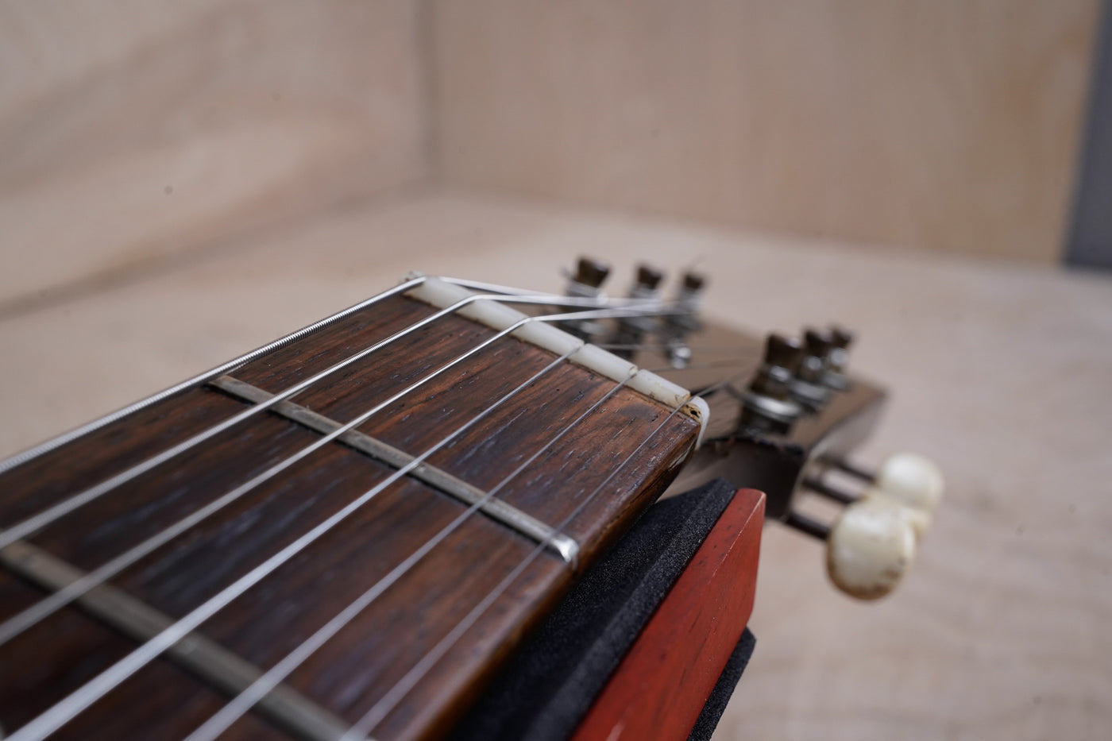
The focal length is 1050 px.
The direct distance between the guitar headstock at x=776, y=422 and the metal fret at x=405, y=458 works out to 8 centimeters.
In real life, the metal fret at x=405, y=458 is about 4 centimeters long.
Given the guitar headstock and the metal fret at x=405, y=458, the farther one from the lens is the guitar headstock.
